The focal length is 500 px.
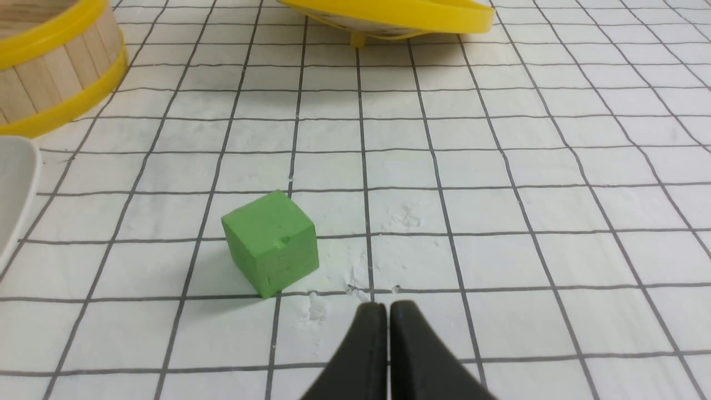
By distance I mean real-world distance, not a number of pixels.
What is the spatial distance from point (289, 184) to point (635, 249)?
192 mm

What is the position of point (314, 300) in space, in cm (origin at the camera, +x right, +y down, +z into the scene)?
(-1.9, 4.5, 24.0)

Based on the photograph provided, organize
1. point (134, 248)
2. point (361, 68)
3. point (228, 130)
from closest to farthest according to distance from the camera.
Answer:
point (134, 248) → point (228, 130) → point (361, 68)

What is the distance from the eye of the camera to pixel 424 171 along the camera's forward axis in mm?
309

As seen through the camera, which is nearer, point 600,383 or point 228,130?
point 600,383

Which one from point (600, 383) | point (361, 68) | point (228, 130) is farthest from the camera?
point (361, 68)

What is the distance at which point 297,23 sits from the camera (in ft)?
1.50

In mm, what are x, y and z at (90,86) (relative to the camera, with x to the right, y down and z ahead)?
(-181, -82, 347)

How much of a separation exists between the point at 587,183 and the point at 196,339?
0.23 meters

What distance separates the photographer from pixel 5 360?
0.711 ft

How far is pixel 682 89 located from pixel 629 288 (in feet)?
0.71

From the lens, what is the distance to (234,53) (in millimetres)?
415

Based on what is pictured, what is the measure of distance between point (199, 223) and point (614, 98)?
0.999 feet

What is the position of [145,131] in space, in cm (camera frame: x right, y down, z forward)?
(-13.9, -5.0, 33.7)

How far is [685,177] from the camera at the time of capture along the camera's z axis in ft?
1.01

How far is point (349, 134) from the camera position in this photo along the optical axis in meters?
0.34

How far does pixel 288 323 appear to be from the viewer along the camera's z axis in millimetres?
231

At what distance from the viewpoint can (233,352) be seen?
8.66 inches

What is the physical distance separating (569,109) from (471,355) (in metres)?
0.22

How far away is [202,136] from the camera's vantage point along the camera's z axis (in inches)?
13.12

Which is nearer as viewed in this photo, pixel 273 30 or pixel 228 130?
pixel 228 130

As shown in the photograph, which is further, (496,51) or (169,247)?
(496,51)

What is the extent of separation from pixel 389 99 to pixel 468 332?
0.20 meters
